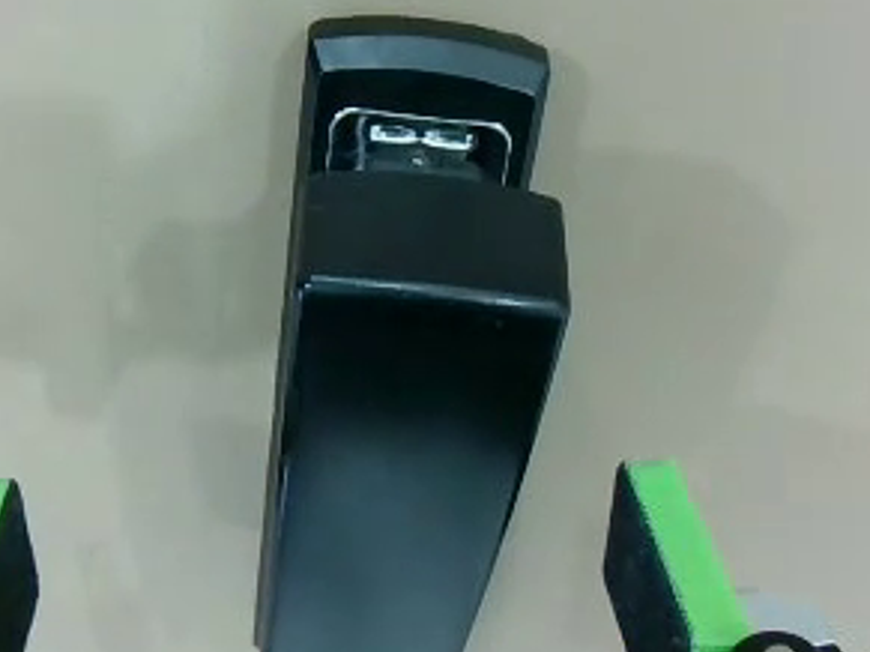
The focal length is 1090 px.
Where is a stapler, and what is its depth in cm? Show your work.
Position in the image: (411, 453)
Opposite edges: (278, 382), (543, 406)
Apparent size = √((543 − 278)² + (406 − 382)²) = 266 px
True size ≈ 2.8 cm
Depth = focal length × true size / apparent size = 1090 × 2.8 / 266 = 11.5 cm
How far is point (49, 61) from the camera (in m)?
0.15
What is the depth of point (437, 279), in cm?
10.4
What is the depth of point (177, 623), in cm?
19.8
